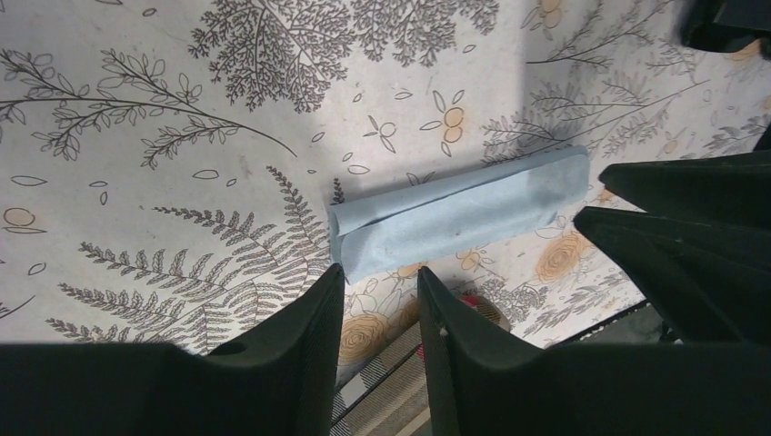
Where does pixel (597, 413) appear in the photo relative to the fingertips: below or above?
below
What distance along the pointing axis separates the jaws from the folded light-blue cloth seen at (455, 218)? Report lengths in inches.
1.7
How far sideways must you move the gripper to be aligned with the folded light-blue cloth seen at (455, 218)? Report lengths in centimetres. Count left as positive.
-3.6
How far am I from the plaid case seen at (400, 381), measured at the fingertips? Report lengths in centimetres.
9.4
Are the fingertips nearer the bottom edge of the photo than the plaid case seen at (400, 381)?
no
